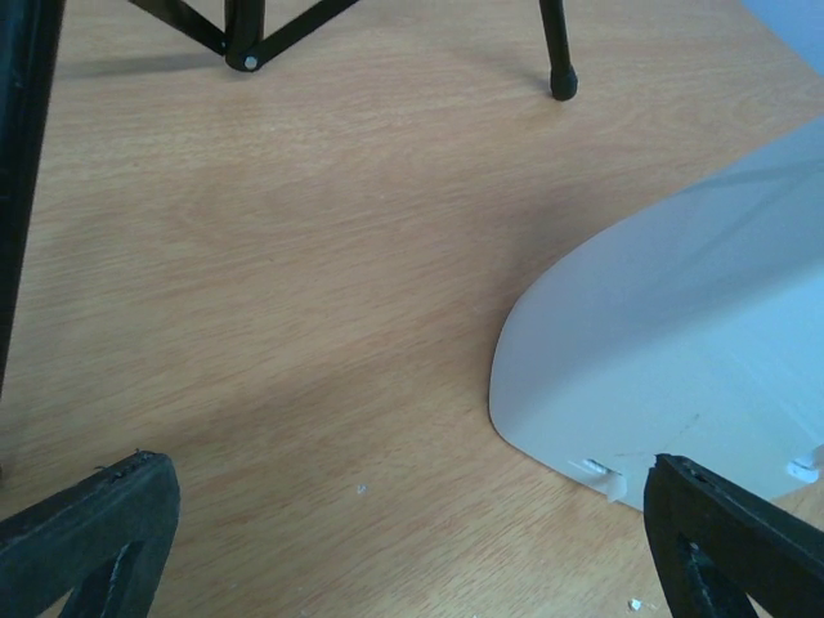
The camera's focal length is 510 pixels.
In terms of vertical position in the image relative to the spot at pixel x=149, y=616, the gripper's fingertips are further up.
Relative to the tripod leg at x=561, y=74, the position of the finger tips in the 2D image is lower.
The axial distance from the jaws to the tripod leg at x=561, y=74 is 0.302 m.
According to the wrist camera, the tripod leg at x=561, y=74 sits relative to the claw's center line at 0.065 m up.
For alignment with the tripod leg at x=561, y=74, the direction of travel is right.
